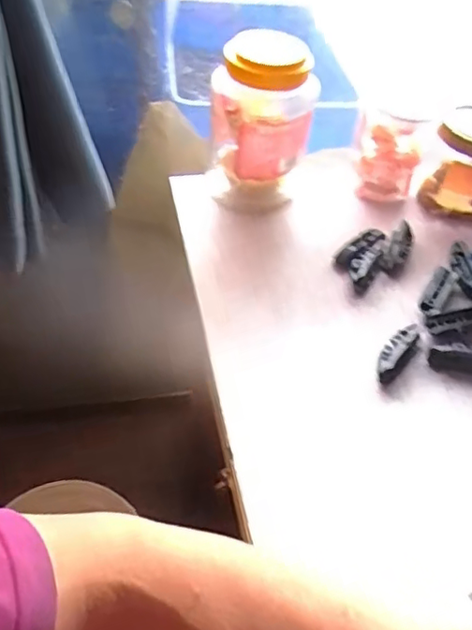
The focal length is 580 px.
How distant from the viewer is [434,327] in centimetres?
53.1

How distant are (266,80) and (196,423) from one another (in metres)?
0.916

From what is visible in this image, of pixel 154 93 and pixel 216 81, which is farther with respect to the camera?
pixel 154 93

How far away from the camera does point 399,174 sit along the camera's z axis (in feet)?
2.182

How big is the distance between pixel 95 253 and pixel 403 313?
77.3 cm

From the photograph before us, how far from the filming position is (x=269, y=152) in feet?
1.980

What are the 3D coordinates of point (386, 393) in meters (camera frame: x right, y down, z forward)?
(0.128, 0.067, 0.494)

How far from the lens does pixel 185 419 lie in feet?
4.391

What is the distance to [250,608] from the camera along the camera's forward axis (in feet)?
0.988

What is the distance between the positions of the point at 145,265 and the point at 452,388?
2.539 feet

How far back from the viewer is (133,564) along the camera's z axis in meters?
0.290

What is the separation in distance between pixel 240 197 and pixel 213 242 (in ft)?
0.218

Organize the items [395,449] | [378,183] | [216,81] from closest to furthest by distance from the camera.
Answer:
[395,449] < [216,81] < [378,183]

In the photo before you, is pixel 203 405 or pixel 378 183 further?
pixel 203 405

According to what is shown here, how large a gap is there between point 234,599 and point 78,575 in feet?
0.264

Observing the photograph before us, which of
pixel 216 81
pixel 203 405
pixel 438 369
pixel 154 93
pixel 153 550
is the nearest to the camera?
pixel 153 550

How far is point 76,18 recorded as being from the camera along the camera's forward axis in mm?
812

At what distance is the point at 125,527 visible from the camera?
0.306m

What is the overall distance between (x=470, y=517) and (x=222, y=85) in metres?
0.451

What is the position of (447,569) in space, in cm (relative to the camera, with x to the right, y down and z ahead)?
(14.6, 17.6, 40.5)

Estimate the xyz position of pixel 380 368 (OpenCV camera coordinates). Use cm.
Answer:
(12.5, 4.6, 49.9)

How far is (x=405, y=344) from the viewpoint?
1.661 feet

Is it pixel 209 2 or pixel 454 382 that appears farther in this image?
pixel 209 2
